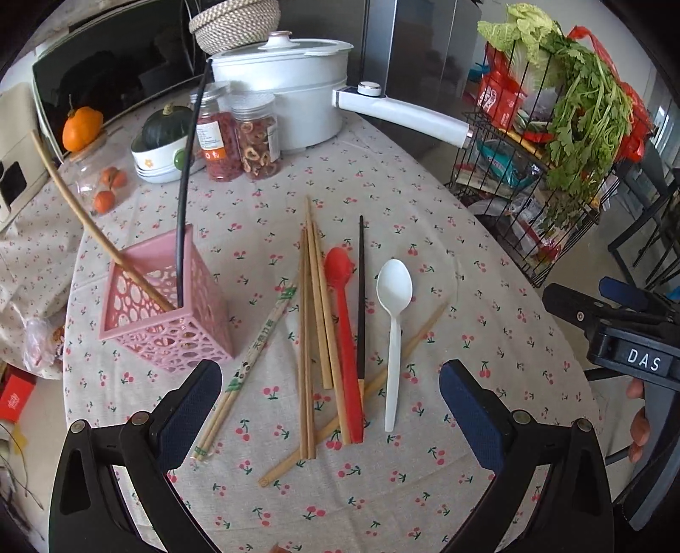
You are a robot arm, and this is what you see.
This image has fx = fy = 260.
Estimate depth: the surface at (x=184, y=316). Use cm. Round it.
13 cm
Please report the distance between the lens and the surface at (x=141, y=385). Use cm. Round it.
19 cm
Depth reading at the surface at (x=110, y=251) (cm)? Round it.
14 cm
